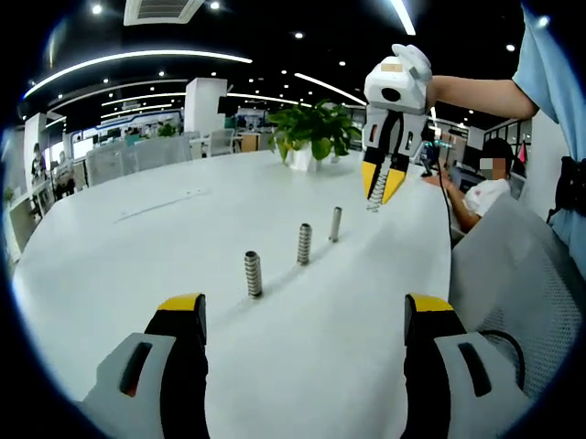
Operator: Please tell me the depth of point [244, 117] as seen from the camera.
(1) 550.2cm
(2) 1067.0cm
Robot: 1
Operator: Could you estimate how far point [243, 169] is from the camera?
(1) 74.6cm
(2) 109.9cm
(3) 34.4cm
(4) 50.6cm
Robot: 1
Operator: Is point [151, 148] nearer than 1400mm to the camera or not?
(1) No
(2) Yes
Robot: 2
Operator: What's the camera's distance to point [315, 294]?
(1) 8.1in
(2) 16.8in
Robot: 1
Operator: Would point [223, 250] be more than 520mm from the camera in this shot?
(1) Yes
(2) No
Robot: 2
